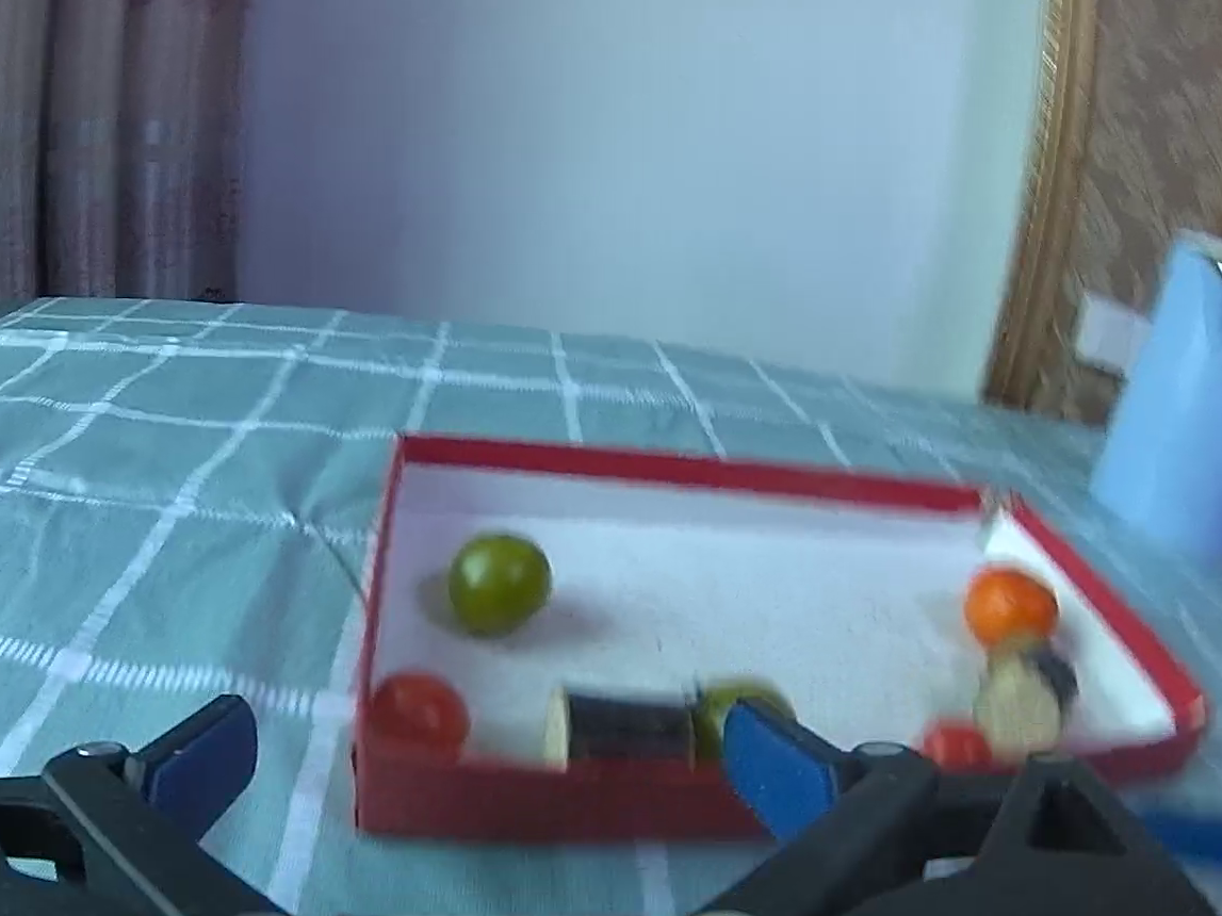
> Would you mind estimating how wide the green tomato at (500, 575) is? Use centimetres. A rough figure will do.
3 cm
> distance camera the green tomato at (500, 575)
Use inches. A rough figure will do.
10 in
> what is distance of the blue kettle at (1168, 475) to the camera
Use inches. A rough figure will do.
17 in
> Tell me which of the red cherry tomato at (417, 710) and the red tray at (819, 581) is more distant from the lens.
the red tray
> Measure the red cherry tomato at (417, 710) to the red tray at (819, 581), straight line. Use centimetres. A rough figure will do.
20 cm
